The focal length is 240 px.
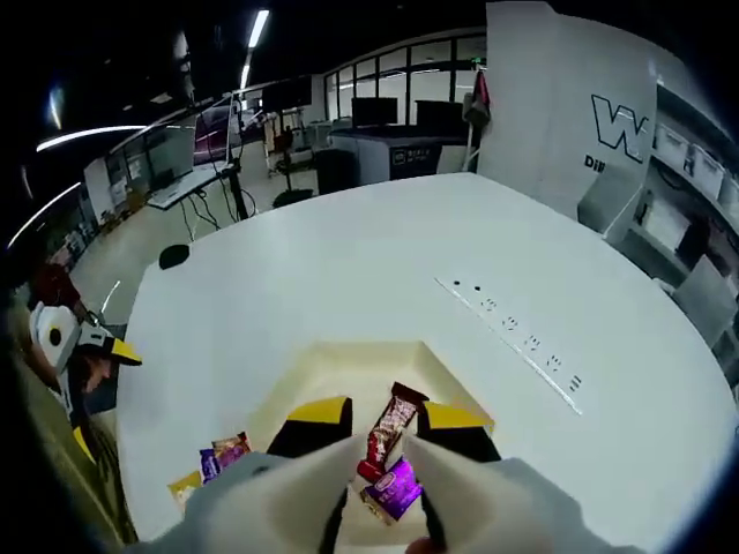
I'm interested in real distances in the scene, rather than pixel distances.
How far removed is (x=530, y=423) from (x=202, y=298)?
1.647 ft

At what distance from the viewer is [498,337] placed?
0.28 metres

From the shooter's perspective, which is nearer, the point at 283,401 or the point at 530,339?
the point at 283,401

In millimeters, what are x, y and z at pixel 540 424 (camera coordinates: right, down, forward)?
(172, 144, 190)

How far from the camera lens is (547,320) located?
0.979 ft

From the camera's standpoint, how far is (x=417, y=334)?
0.954ft

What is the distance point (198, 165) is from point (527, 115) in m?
2.39

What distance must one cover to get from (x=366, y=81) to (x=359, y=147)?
3259 mm

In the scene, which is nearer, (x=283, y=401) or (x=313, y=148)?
(x=283, y=401)

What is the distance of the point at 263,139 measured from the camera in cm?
356.4

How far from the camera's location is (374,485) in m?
0.15

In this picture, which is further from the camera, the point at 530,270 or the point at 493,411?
the point at 530,270

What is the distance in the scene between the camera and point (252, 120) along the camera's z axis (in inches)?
126.22

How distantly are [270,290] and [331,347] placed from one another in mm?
172

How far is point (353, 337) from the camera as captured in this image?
287 millimetres

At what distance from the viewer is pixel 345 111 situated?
4314 mm

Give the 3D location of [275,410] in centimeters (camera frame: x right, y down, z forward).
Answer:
(-9.9, 11.4, 19.5)

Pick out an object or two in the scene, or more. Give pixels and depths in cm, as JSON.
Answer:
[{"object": "purple packet", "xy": [396, 487], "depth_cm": 14.5}, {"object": "red snack bar", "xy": [390, 431], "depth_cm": 18.5}]
